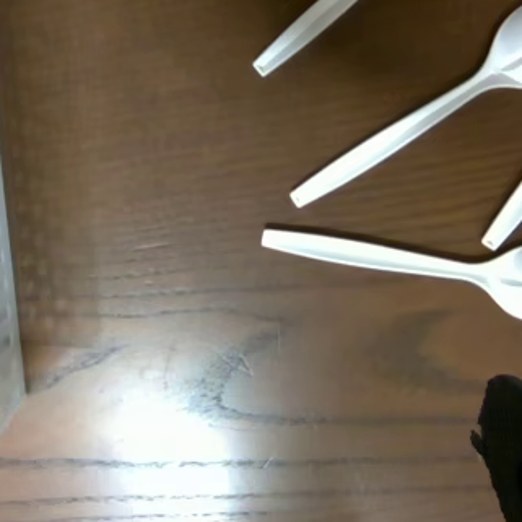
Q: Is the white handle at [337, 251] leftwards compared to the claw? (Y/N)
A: N
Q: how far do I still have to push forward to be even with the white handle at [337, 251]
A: Around 15.1 cm to go.
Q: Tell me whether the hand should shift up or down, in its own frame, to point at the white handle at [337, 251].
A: Move down.
